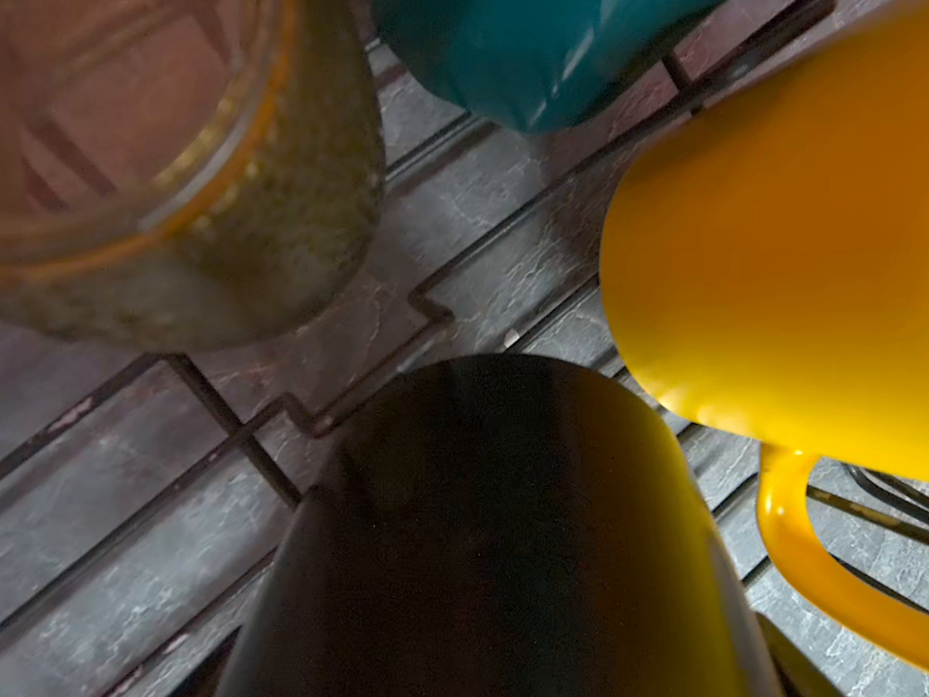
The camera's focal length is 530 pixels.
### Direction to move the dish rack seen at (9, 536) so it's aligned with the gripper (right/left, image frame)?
right

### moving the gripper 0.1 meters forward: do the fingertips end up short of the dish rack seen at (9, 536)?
No

